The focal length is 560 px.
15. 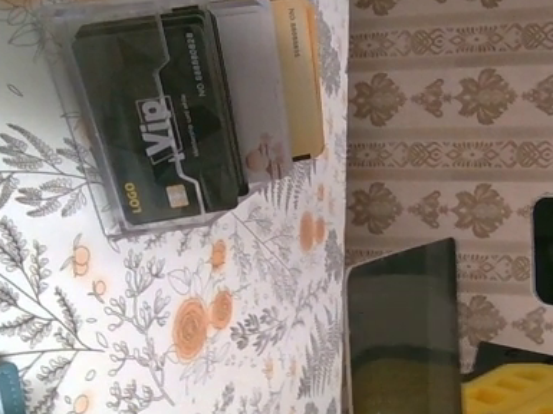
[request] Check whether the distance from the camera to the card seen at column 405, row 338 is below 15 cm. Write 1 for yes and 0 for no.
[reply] 1
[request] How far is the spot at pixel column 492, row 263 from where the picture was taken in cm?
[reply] about 66.5 cm
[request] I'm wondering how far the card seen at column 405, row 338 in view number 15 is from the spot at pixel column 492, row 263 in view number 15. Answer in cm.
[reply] about 60.6 cm
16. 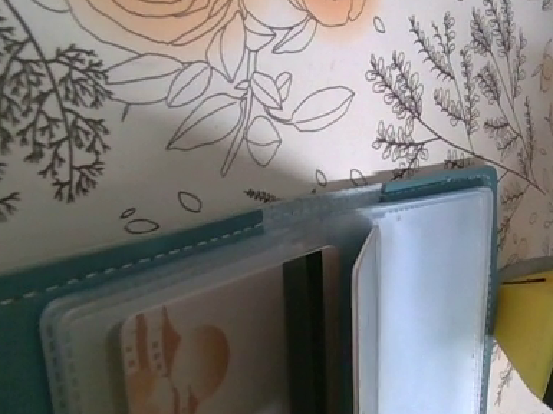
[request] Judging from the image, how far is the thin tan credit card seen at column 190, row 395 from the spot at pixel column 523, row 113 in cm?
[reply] about 15.6 cm
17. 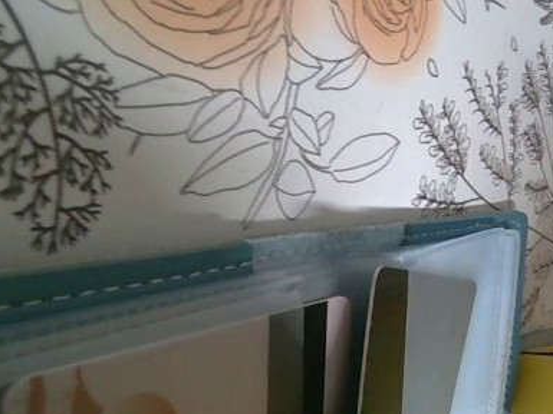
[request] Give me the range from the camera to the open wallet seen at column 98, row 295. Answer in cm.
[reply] about 7.1 cm
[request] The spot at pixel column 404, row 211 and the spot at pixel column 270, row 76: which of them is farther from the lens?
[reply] the spot at pixel column 404, row 211
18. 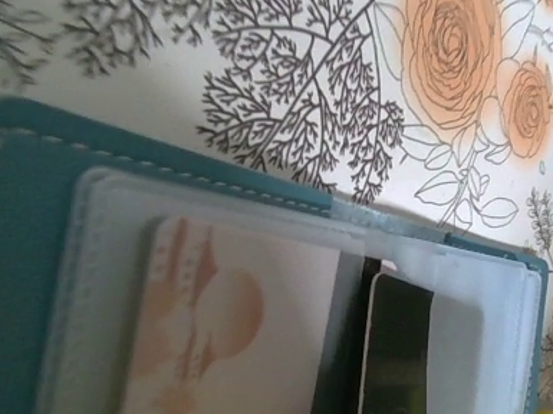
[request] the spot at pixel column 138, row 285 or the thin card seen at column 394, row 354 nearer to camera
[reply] the spot at pixel column 138, row 285
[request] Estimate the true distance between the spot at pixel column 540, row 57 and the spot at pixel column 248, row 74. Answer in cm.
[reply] about 10.4 cm
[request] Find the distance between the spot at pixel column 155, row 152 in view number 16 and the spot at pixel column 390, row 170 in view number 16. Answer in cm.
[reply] about 6.7 cm
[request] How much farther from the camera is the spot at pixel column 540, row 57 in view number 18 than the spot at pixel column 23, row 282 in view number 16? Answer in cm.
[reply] 7.0 cm
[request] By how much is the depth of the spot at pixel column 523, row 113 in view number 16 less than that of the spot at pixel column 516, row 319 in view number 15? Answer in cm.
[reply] 45.7 cm
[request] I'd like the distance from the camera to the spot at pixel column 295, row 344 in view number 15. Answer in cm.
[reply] about 52.5 cm
